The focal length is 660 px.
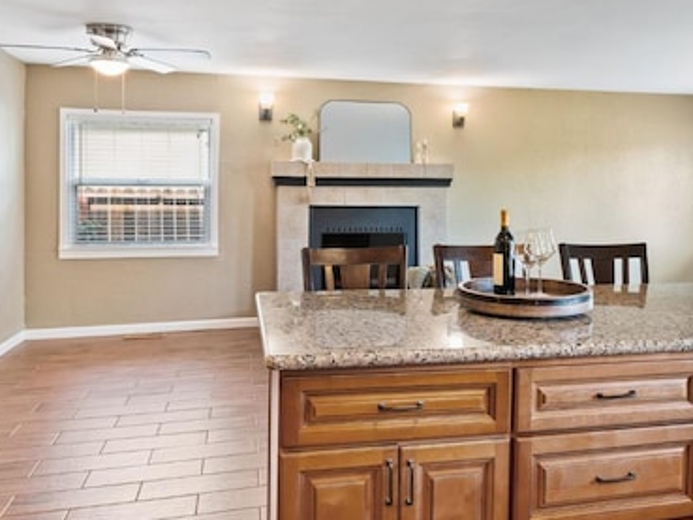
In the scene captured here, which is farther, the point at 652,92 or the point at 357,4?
the point at 652,92

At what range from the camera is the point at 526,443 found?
1814 mm

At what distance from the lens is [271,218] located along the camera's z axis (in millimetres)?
6223

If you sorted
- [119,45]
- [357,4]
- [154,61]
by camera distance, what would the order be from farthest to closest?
[154,61] > [119,45] > [357,4]

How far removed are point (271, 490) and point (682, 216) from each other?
21.0 ft

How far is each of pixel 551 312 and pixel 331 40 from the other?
10.0ft

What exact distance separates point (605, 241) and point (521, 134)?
4.82 ft

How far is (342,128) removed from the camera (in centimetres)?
615

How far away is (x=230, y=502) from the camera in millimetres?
2930

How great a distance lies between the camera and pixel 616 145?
666 cm

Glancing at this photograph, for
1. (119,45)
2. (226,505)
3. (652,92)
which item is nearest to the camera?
(226,505)

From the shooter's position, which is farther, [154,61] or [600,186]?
[600,186]

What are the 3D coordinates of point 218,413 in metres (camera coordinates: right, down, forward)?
(-0.71, 0.86, 3.94)

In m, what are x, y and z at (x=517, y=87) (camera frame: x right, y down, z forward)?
(1.74, -1.75, 6.38)

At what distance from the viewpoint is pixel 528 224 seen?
260 inches

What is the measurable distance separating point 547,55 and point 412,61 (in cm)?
108

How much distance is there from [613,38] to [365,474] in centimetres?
372

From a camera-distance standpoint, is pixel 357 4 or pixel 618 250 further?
pixel 357 4

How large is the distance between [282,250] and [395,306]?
372cm

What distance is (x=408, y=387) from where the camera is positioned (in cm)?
175

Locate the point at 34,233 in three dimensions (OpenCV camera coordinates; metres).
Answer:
(-2.63, -0.25, 5.89)

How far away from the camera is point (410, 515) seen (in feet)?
5.85

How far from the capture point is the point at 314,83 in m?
6.13
